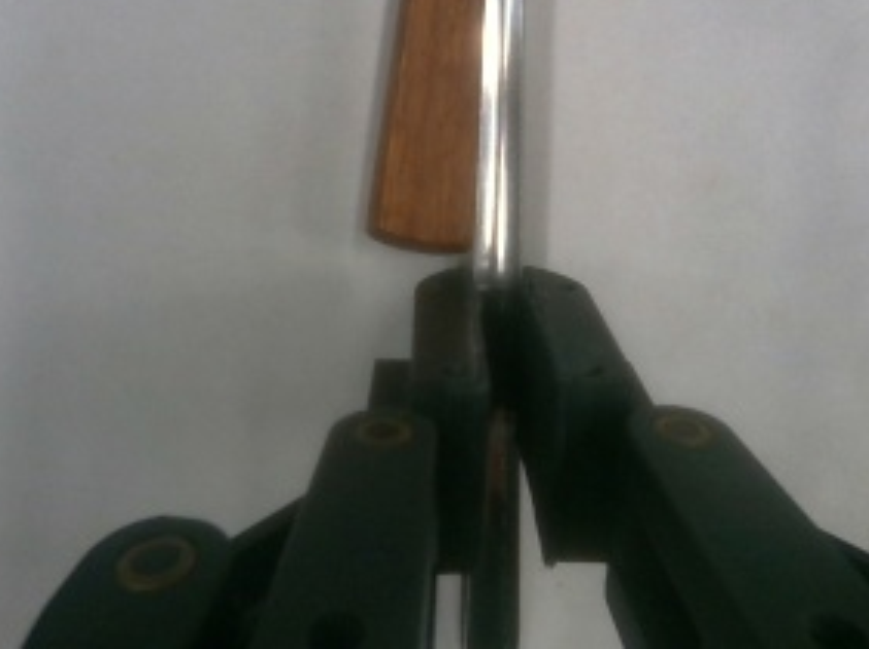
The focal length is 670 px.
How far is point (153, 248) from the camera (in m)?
0.107
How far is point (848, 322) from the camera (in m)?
0.116
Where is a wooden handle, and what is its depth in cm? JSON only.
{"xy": [425, 186], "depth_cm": 9.9}
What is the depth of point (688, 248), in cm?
11.3
